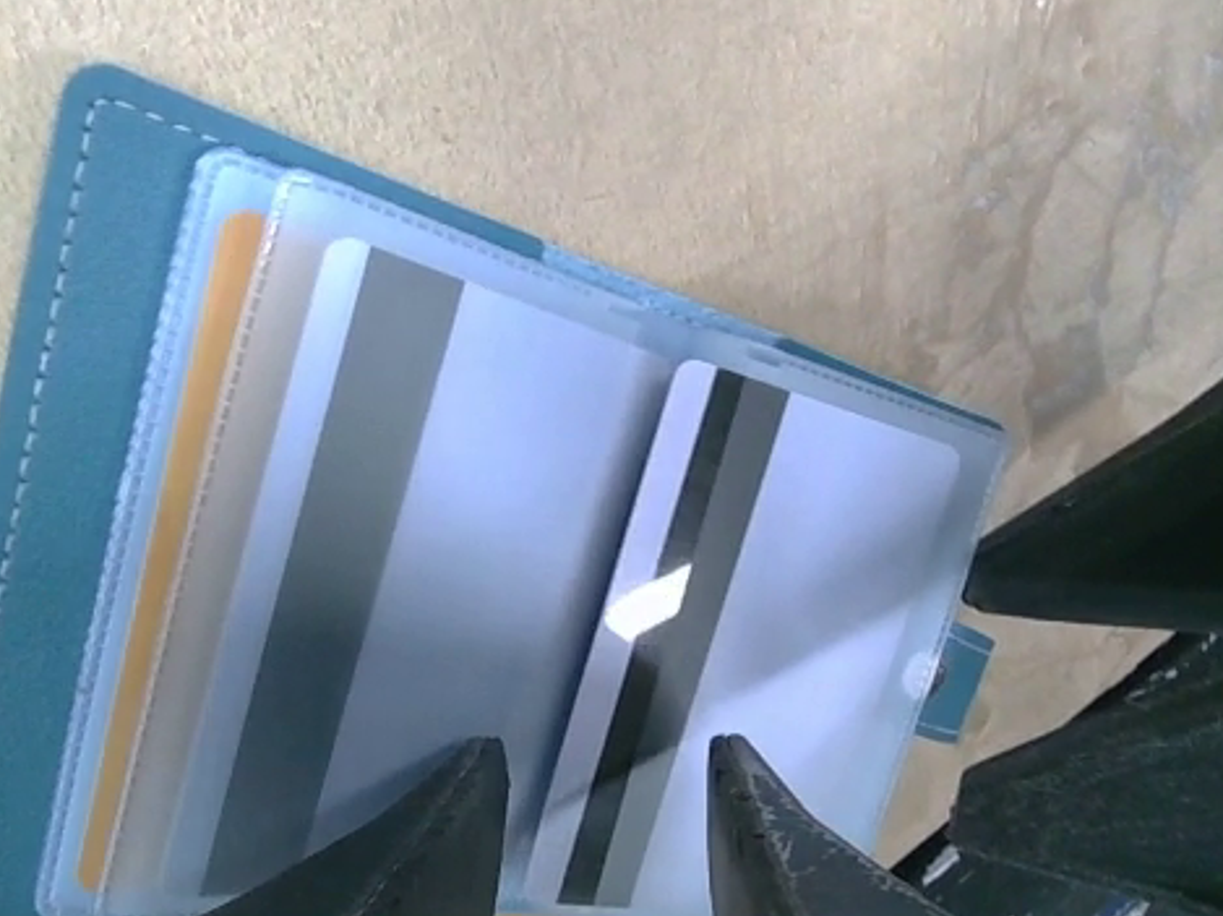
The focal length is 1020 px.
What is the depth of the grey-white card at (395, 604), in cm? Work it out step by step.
Physical size ≈ 4.9 cm
Opposite edges: (243, 557), (579, 661)
Size in the image = sqrt((579 - 243)^2 + (661 - 557)^2) = 352 px
Distance from the camera = focal length * physical size / size in the image = 1020 * 4.9 / 352 = 14.2 cm
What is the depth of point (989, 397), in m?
0.200
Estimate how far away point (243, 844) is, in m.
0.133
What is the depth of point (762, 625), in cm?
15.9
